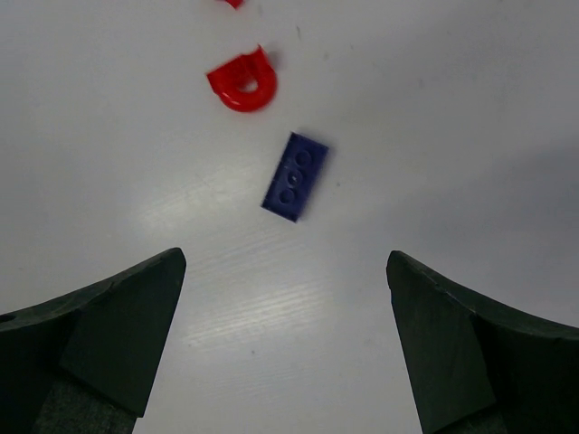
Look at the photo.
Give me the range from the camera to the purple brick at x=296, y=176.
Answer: Around 280 millimetres.
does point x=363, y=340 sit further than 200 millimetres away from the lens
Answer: Yes.
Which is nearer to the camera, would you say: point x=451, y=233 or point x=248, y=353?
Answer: Point x=451, y=233 sits closer.
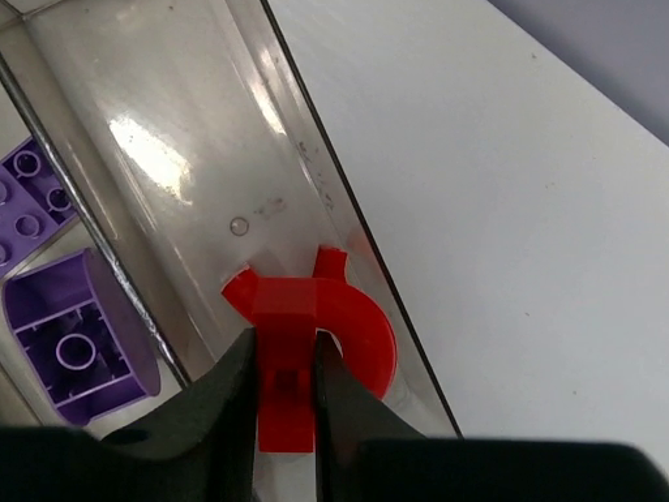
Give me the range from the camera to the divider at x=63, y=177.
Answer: Around 148 millimetres.
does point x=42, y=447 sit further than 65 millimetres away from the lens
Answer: No.
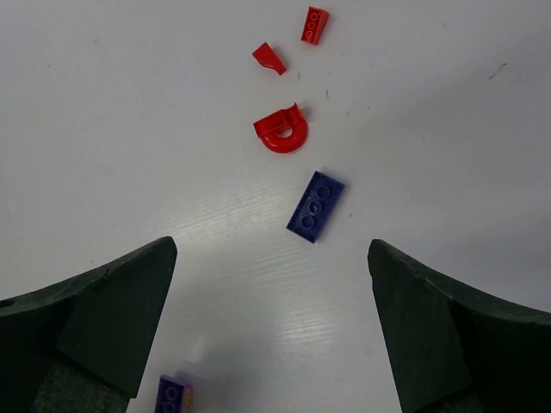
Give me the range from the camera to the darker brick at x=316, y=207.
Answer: Around 331 millimetres.
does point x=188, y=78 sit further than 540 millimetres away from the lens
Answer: No.
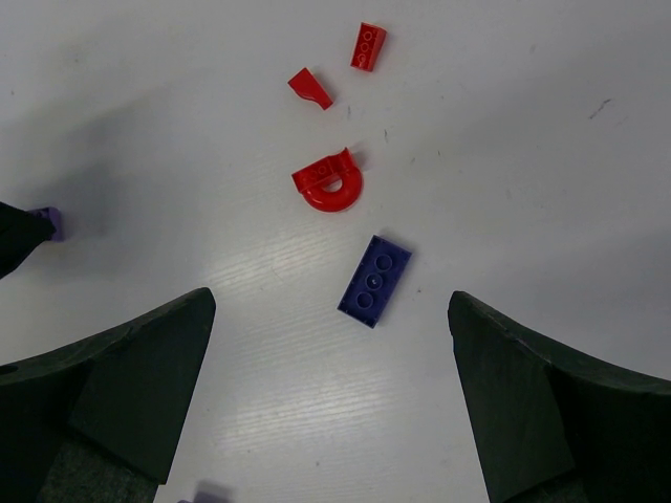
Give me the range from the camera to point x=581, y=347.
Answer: Around 289 millimetres.
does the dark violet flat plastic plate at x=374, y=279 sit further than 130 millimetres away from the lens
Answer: Yes.
